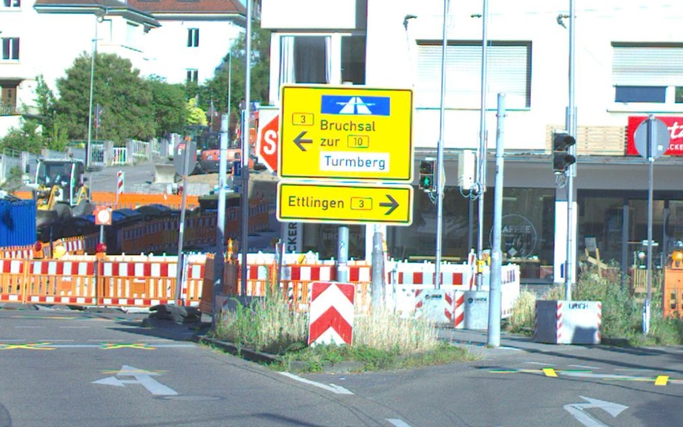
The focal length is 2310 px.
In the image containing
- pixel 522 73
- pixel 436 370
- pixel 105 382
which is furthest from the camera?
pixel 522 73

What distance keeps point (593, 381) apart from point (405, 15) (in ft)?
83.4

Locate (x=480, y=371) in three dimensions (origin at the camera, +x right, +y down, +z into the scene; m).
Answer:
(1.61, 1.82, 26.71)

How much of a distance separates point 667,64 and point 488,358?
21.3 m

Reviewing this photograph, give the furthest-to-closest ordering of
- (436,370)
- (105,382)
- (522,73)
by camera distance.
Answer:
(522,73) > (436,370) > (105,382)

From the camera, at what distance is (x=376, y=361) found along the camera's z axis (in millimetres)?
26277

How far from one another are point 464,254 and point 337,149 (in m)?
20.9

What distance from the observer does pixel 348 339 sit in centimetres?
2677

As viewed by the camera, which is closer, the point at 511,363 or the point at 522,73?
the point at 511,363

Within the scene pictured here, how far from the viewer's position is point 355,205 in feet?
95.5

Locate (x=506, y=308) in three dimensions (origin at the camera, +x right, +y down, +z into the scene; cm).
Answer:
(264, 150, 3681)

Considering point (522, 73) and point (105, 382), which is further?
point (522, 73)

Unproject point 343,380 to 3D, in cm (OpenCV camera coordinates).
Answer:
(2, 178, 2470)

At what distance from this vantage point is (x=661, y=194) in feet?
160

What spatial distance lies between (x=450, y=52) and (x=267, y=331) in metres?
20.7

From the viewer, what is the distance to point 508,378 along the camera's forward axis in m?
25.4

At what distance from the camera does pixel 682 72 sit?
48.7 meters

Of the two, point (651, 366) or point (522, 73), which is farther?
point (522, 73)

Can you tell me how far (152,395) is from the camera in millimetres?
22078

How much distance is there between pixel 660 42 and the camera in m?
48.7

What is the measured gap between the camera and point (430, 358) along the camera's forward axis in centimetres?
2716

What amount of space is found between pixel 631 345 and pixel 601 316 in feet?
2.14

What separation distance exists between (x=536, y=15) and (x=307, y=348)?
21.8 metres
